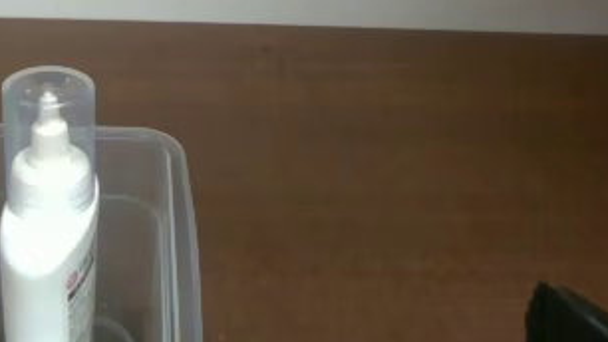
What is the distance between the spray bottle at pixel 48,245 and the container at pixel 155,166, measured point to point? No need to be exact. Spell it out.
Answer: Seven centimetres.
What is the distance between pixel 388,154 and pixel 128,303, measured point to point? No need to be exact. Spell it out.
Answer: Twenty-two centimetres.
What is the distance between pixel 342,253 and pixel 509,267, measured point to point? No need to be exact. Spell it out.
Answer: Nine centimetres.
What is the distance between pixel 112,341 and pixel 607,36, measured point to point? No need to be exact. Spell it out.
Answer: Fifty-nine centimetres.
Depth of pixel 607,36 from the viewer? No need to be exact. Spell it out.
Answer: Seventy centimetres.
Tell me how far into the scene the container at pixel 155,166 sits, measured from the camera. No need to be exact. Spell it out.
Answer: Twenty-six centimetres.
